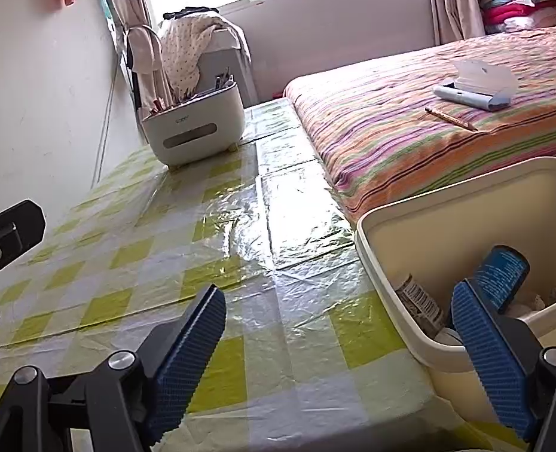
Operator: What depth does the camera see point (339, 59) at, in millimeters? Reply in plain English.
Robot: The z-distance from the camera to point (339, 59) is 2684 millimeters.
Operator: 500 millimeters — is point (36, 66) closer than that to the camera? (Y/N)
Robot: N
Operator: How far is point (387, 83) from where the picture was taken, in millimeters? Reply in plain English.
Robot: The estimated depth of point (387, 83) from the camera is 837 millimeters.
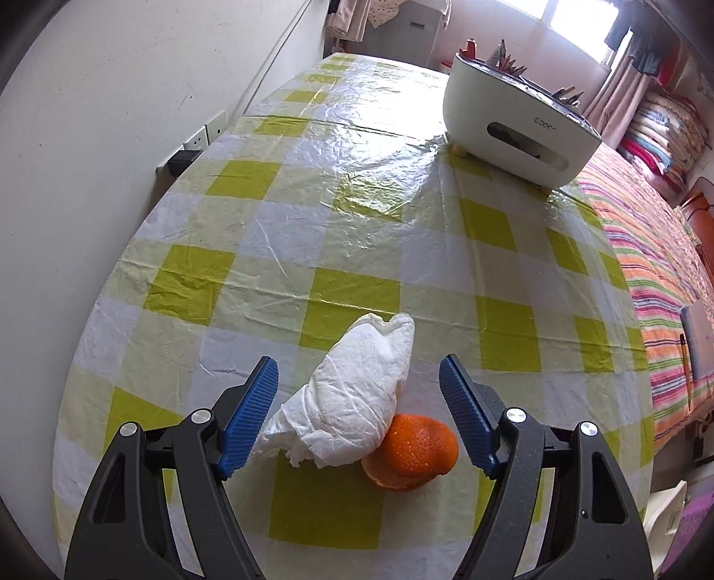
Operator: What depth does the camera see point (423, 214) at, in millimeters? Reply in plain English.
Robot: The z-distance from the camera to point (423, 214) is 223 millimeters.
Operator: 200 millimeters — is point (391, 462) closer than that to the camera? (Y/N)
Robot: Y
Operator: How far is point (161, 215) from where the picture was taken, in millimeters? Reply in plain English.
Robot: The estimated depth of point (161, 215) from the camera is 184 millimeters.
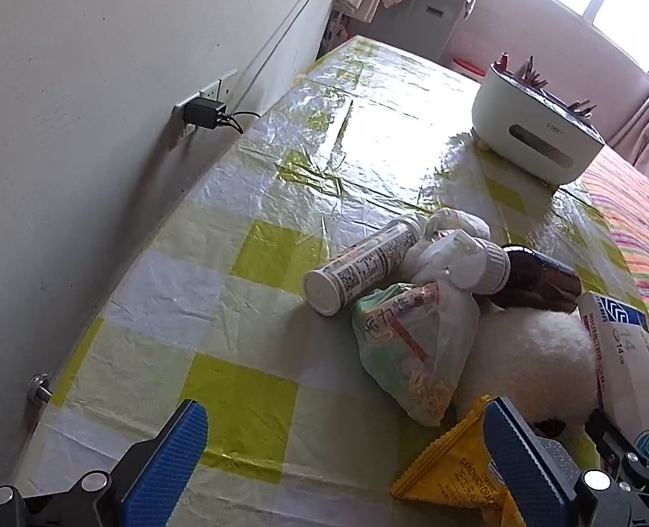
Operator: What depth does the camera see point (317, 20) at, in millimeters? Reply in plain English.
Robot: The z-distance from the camera to point (317, 20) is 1212 millimeters.
Operator: 89 millimeters — is point (363, 257) closer than that to the camera? (Y/N)
Robot: N
Operator: How far is point (76, 233) from where the picture was taken, in millimeters? Reply in plain English.
Robot: The estimated depth of point (76, 233) from the camera is 424 millimeters.
